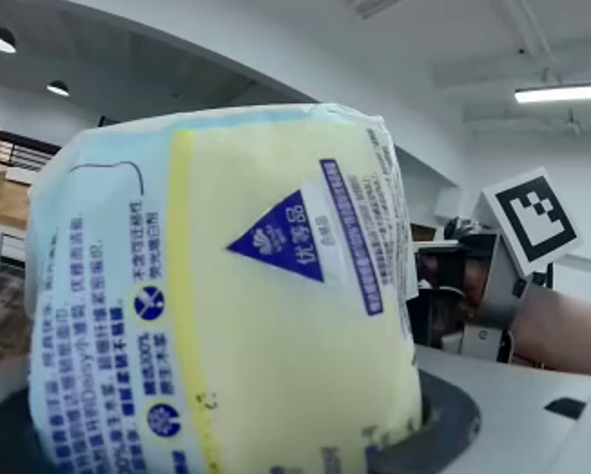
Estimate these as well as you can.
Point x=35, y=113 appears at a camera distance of 4.45 metres.
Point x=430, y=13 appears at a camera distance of 2.37 metres.
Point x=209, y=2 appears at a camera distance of 1.76 metres.
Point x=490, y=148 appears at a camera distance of 3.90 metres.
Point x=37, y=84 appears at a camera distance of 4.21 metres.
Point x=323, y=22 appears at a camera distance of 2.37 metres.
